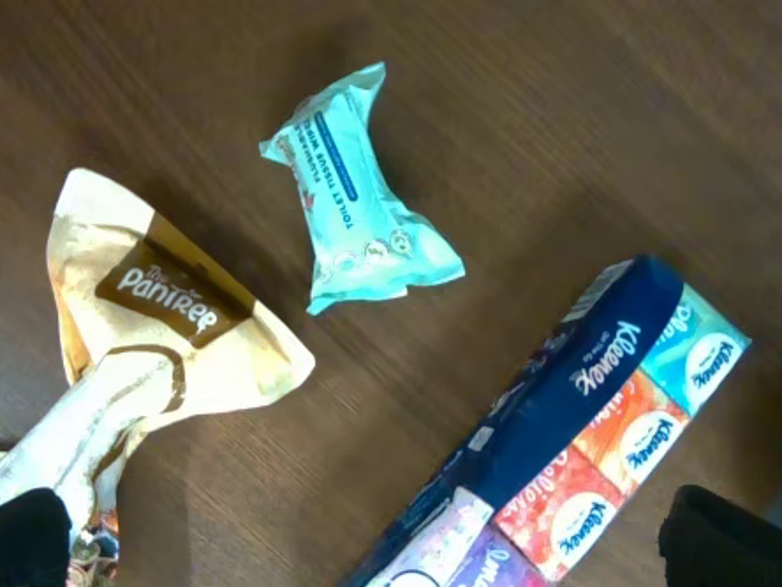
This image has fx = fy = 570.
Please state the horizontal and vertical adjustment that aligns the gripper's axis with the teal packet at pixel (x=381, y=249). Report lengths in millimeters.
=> left 3 mm, down 22 mm
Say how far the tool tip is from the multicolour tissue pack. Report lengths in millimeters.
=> 191 mm
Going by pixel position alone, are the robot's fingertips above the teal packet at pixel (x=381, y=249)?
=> no
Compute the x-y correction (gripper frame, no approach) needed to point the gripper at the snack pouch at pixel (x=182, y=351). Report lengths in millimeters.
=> left 97 mm, down 61 mm
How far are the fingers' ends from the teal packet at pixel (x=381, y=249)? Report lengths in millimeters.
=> 200 mm
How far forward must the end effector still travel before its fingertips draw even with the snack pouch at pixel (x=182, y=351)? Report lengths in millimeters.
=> 165 mm
